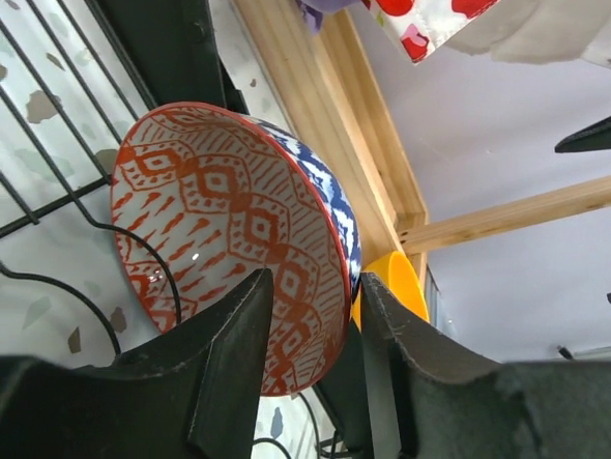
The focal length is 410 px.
Operator: Is the patterned bowl at pixel column 231, row 199 hovering to the left of the claw?
A. Yes
B. No
Robot: A.
Operator: Relative to where the yellow bowl at pixel column 404, row 282 is, is the patterned bowl at pixel column 231, row 199 closer to the lens or farther from it?
A. closer
B. farther
Robot: A.
Operator: Taking the patterned bowl at pixel column 231, row 199 as the fixed target, in which direction, right or left, must the yellow bowl at pixel column 404, row 282 travel within the frame?
A. right
B. left
Robot: B.
Operator: With the patterned bowl at pixel column 231, row 199 as the reference, is the yellow bowl at pixel column 404, row 282 down or up on screen?
A. down
B. up
Robot: A.
